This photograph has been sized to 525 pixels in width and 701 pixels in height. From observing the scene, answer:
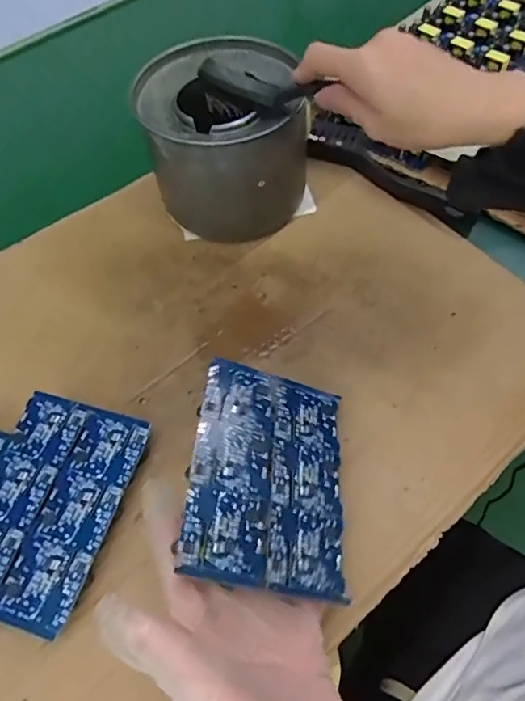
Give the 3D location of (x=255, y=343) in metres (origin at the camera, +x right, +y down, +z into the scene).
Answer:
(-0.005, -0.006, 0.404)

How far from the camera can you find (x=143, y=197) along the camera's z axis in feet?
1.557

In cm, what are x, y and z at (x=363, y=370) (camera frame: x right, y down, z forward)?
(7.7, 1.5, 38.0)

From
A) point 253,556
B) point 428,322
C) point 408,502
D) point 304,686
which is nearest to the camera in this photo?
point 304,686

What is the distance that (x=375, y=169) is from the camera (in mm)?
466

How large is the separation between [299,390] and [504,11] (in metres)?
0.529

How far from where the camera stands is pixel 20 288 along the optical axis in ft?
1.456

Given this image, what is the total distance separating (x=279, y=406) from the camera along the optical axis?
0.334 meters

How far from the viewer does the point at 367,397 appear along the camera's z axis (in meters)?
0.371

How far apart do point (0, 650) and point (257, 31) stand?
3.555 ft

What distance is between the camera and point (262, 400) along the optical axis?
33.1cm

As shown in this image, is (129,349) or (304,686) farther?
(129,349)

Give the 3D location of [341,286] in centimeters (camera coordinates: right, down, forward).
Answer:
(6.6, -5.4, 42.1)

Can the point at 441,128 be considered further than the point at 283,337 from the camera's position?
No

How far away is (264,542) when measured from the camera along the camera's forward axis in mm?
278

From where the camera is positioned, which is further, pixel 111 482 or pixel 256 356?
pixel 256 356

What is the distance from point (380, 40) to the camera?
304mm

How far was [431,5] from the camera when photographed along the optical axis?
0.571 metres

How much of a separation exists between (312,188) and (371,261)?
0.344 ft

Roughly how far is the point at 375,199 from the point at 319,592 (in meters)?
0.342

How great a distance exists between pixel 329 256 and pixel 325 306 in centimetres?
5.2

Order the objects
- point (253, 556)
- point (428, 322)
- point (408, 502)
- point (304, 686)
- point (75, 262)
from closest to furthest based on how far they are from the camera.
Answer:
point (304, 686) → point (253, 556) → point (408, 502) → point (428, 322) → point (75, 262)

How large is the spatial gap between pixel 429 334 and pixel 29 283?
34.1cm
